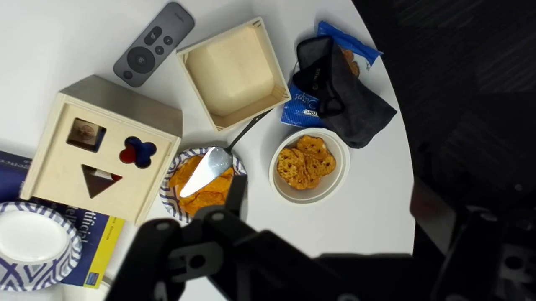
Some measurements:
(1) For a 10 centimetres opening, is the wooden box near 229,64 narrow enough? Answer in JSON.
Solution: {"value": false}
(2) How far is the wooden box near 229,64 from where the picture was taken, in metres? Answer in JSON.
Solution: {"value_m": 0.501}
